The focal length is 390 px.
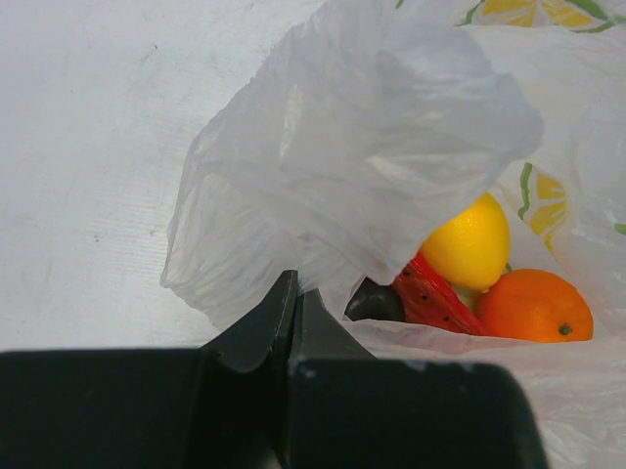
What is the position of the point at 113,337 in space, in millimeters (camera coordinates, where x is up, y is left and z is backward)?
(-70, 139, -270)

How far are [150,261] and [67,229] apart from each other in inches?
2.47

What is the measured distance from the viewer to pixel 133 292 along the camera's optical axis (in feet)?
0.91

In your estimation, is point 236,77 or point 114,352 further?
point 236,77

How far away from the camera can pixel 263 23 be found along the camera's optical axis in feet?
1.09

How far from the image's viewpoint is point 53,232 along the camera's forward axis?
0.27 meters

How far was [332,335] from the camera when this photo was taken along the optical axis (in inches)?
3.42

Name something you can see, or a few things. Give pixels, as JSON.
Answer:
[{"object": "plastic bag", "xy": [362, 147]}]

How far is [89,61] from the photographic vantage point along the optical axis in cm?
30.0

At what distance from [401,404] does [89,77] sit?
1.153 feet

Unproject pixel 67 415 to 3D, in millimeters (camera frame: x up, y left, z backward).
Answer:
(-14, 19, -30)

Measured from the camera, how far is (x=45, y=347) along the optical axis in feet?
0.86

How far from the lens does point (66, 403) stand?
30 millimetres

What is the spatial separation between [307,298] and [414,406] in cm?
8.4

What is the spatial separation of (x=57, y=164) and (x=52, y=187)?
0.02 m

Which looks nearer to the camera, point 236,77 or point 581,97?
point 236,77

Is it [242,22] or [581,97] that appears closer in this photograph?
[242,22]

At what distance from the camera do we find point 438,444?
29 millimetres
